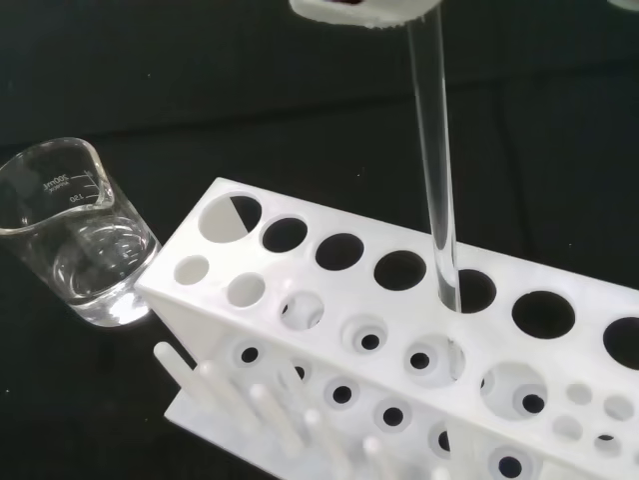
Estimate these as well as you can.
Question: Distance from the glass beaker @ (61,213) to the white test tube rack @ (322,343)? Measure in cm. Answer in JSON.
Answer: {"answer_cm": 15.2}

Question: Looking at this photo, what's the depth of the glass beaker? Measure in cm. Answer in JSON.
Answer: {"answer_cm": 30.1}

